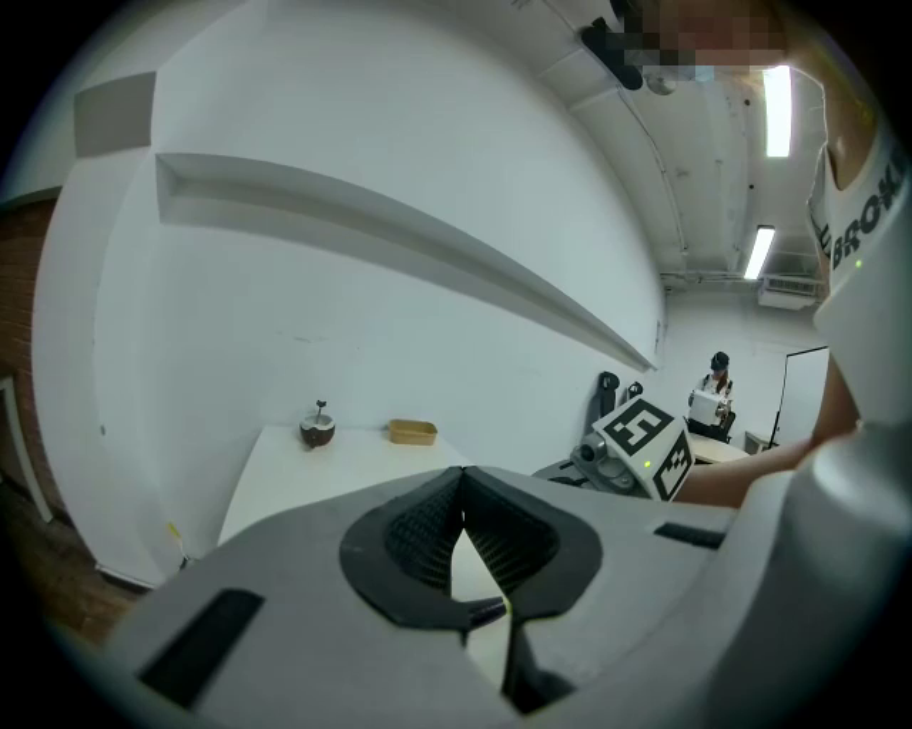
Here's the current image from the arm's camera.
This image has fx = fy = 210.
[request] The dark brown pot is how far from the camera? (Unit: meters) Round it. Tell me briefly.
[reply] The camera is 0.51 m from the dark brown pot.
